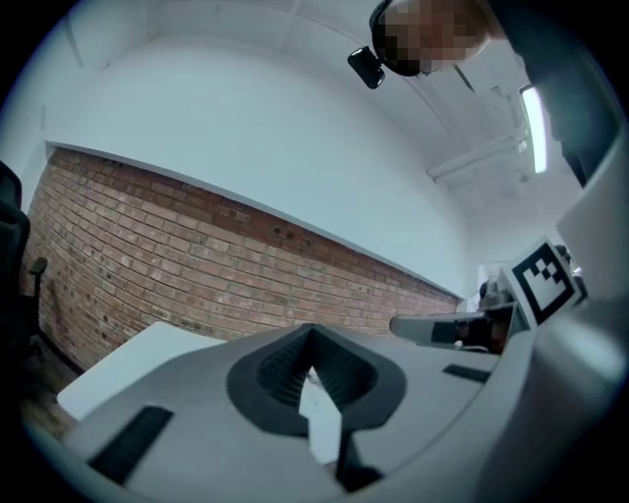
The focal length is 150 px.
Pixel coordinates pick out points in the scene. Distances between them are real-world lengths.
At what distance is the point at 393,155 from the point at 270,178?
1242 mm

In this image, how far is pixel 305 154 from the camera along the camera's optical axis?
744 millimetres

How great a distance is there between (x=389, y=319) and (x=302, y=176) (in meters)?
1.248

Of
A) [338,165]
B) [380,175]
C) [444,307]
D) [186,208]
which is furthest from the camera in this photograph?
[444,307]

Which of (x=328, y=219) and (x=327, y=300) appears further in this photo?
(x=327, y=300)

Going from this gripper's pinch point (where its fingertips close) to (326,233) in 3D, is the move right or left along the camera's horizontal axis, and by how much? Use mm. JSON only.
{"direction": "right", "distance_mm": 67}

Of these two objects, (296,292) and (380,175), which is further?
(380,175)

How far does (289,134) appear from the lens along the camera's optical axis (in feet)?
2.348

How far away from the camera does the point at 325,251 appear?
901mm

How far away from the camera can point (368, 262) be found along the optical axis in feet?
3.412

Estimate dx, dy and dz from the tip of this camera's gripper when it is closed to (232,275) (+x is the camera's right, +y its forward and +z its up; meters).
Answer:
(-0.402, 0.563, -0.061)

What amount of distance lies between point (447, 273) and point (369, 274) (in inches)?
53.27

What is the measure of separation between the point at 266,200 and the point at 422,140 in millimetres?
2184

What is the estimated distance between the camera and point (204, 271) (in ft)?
2.030

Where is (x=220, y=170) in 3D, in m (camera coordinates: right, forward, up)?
(-0.413, 0.555, 0.368)

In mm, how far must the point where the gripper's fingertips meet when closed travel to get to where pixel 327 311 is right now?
823

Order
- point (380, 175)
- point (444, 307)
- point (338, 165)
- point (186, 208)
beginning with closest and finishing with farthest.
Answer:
point (186, 208) → point (338, 165) → point (380, 175) → point (444, 307)

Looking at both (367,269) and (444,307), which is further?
(444,307)

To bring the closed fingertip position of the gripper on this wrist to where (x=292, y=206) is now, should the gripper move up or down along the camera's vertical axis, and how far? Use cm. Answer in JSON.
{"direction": "up", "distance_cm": 27.0}

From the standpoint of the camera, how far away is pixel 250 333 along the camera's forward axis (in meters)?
0.673

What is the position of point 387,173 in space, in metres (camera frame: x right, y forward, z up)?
(0.621, 1.070, 0.656)

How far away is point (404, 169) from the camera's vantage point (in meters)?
1.223

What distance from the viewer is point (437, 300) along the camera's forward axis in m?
1.546

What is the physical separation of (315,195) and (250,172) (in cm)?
34.4

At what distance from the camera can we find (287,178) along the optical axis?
0.688m

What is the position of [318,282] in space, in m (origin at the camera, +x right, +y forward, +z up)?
(0.036, 0.862, -0.178)

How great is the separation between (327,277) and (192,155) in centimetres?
96.4
